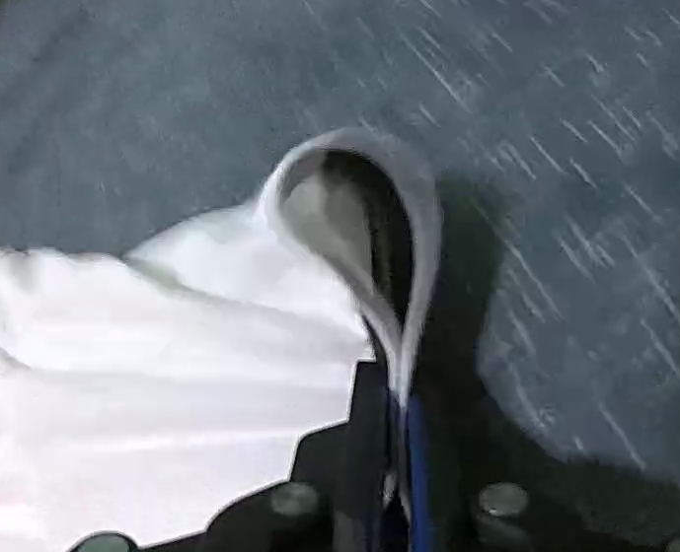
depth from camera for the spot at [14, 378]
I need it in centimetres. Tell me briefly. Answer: The distance from the camera to the spot at [14, 378] is 19.7 cm.
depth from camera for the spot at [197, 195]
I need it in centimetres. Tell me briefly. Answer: The distance from the camera to the spot at [197, 195] is 18.9 cm.
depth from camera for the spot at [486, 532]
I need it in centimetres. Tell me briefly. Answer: The distance from the camera to the spot at [486, 532] is 7.5 cm.
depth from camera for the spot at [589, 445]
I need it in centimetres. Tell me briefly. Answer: The distance from the camera to the spot at [589, 445] is 9.6 cm.
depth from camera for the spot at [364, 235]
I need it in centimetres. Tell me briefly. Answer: The distance from the camera to the spot at [364, 235] is 12.7 cm.
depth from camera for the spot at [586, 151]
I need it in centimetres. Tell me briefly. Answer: The distance from the camera to the spot at [586, 151] is 11.7 cm.
